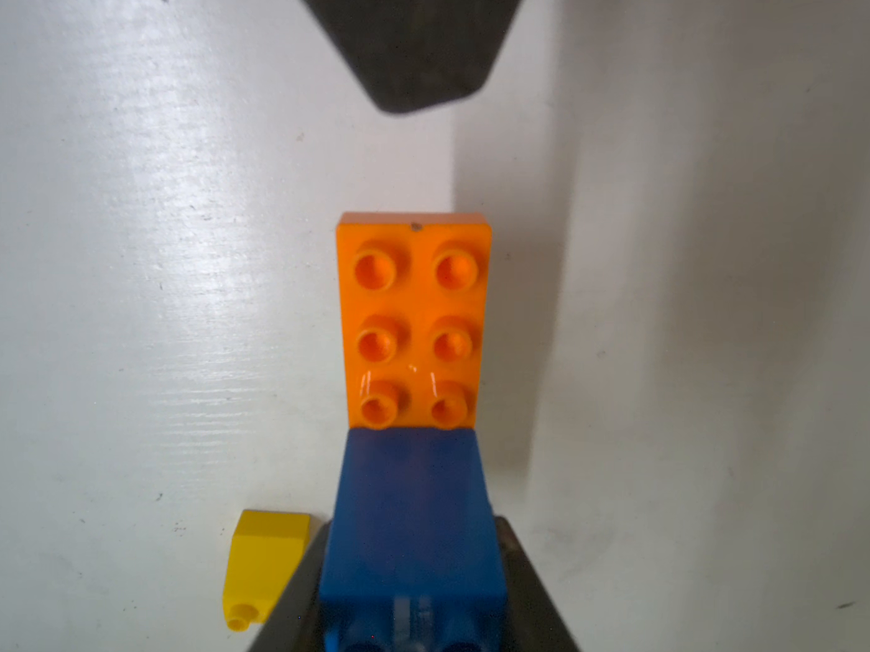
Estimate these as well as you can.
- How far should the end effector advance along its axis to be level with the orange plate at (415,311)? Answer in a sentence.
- The approach depth from the fingertips to the orange plate at (415,311) is about 1.9 centimetres.
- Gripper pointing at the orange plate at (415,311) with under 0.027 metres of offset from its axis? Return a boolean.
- false
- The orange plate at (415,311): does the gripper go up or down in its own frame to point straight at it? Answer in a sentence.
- In the gripper's own frame, pointing straight at the orange plate at (415,311) requires the gripper to move up.
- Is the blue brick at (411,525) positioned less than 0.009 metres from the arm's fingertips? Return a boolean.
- false
